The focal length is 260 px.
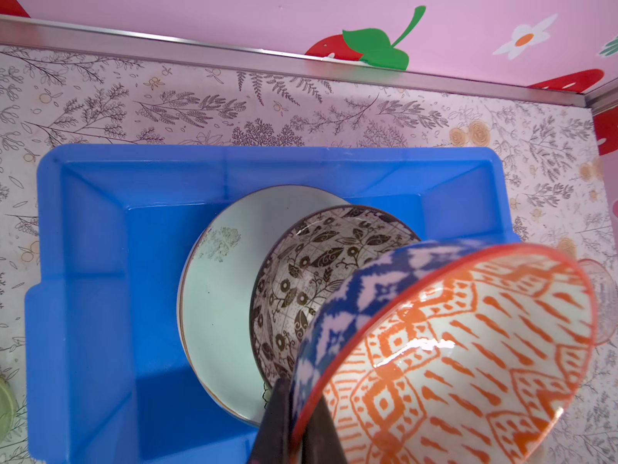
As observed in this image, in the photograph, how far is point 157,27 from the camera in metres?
0.282

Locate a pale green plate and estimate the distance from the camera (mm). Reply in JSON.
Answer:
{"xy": [219, 289], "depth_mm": 225}

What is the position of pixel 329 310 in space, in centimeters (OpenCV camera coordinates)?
(0.6, 2.3, 7.8)

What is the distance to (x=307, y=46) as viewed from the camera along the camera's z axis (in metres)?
0.333

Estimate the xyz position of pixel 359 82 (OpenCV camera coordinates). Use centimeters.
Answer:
(6.6, -18.3, 35.4)

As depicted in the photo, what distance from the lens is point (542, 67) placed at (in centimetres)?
42.5

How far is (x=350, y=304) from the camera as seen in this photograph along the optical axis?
0.073 meters

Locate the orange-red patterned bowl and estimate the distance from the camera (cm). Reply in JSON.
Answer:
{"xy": [459, 353], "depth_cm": 12.9}

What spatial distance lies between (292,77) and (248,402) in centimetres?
32.5

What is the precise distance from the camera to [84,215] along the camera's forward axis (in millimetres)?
171

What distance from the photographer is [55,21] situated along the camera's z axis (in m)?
0.261

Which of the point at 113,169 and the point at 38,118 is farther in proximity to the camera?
the point at 38,118

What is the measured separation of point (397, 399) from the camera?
132 millimetres

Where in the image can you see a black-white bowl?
[319,261]

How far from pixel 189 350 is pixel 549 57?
591mm

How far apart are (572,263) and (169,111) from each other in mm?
320

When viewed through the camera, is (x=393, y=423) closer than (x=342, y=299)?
No

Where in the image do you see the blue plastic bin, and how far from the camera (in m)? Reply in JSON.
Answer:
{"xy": [78, 281], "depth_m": 0.156}

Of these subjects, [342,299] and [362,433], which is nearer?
[342,299]

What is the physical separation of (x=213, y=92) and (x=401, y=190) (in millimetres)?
236

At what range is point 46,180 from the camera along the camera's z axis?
148mm
